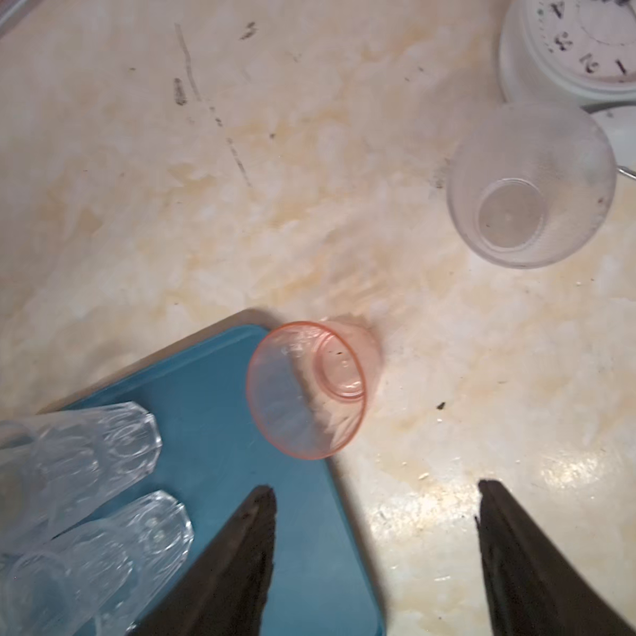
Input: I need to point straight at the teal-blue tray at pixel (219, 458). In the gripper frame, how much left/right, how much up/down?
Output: It's 133 mm to the left and 153 mm down in the gripper's frame.
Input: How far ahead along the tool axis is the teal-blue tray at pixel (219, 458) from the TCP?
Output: That'd be 158 mm.
